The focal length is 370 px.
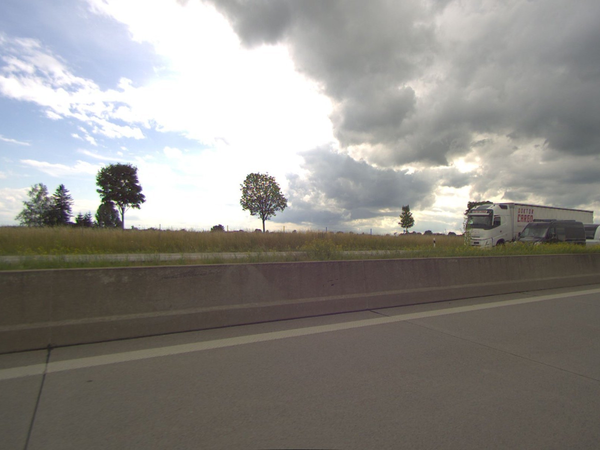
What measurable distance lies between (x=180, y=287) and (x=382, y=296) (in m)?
3.85

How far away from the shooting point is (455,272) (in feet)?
27.8

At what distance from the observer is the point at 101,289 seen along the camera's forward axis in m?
4.81

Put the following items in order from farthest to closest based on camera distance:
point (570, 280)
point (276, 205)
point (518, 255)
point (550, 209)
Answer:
point (276, 205) → point (550, 209) → point (570, 280) → point (518, 255)

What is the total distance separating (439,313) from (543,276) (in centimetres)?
567

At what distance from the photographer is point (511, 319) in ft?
20.6

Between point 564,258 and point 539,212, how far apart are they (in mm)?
25315

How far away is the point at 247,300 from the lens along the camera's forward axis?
19.1ft

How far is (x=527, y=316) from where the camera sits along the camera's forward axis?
6.44 meters

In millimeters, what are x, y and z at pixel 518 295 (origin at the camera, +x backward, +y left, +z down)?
(-8504, -5038, 1565)

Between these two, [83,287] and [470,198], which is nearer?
[83,287]

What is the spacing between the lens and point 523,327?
5.71 meters

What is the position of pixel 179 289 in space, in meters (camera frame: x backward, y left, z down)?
(-5.36, 1.74, 0.90)

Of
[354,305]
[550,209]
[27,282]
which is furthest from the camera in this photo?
[550,209]

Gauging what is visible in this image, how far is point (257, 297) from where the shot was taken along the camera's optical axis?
5.90 m

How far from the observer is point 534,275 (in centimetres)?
1011

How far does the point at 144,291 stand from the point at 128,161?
3224cm

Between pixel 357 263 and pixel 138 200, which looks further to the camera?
pixel 138 200

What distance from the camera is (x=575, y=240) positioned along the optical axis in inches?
483

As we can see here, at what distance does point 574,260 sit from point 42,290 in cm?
1355

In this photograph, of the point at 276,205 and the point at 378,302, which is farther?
the point at 276,205

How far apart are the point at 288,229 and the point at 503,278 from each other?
23.9 metres

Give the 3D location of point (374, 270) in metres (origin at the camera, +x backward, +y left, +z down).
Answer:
(-7.22, -1.45, 0.85)
